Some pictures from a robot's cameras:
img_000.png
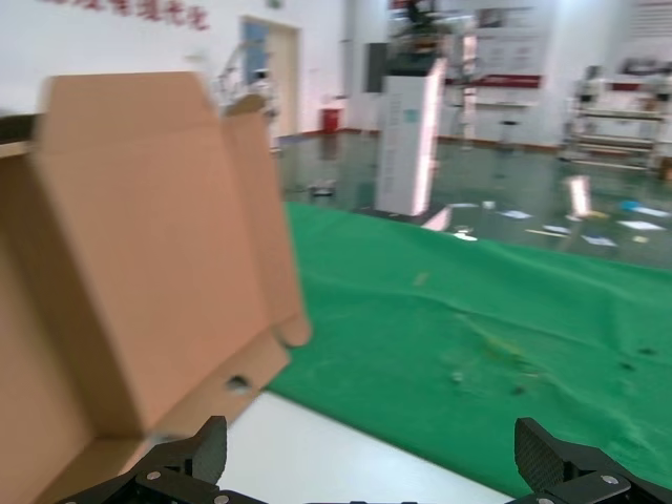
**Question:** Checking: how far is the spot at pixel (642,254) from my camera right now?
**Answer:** 112.8 inches

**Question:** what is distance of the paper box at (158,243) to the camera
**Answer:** 13.6 inches

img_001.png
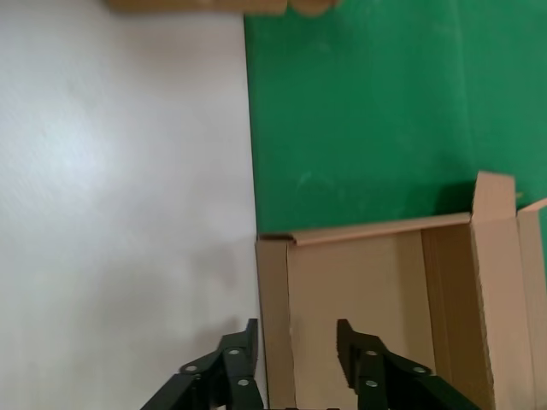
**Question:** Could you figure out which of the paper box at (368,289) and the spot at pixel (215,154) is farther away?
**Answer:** The paper box at (368,289)

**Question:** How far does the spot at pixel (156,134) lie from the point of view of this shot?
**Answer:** 8.6 inches

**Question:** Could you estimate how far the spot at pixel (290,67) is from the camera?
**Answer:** 10.5 inches

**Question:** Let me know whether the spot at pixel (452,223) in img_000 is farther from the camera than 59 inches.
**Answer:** Yes

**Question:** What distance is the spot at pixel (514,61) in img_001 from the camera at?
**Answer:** 16.4 inches

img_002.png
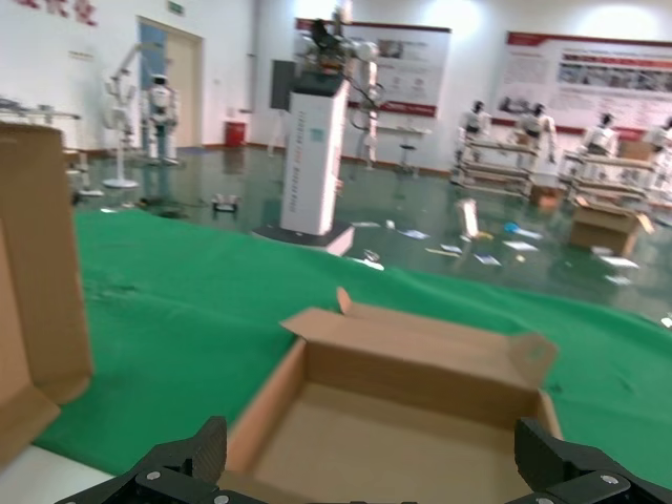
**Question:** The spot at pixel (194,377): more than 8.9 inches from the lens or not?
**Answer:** Yes

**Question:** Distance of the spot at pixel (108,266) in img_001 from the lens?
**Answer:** 7.9 inches

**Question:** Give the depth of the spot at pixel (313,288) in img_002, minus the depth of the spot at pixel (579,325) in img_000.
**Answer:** 5.3 inches

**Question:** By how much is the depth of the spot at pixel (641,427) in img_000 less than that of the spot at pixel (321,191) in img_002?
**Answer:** 82.3 inches

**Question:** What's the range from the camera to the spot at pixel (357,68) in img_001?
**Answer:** 11.7 inches

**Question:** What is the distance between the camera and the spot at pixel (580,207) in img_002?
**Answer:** 158.5 inches

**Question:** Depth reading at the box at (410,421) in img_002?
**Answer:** 16.0 inches

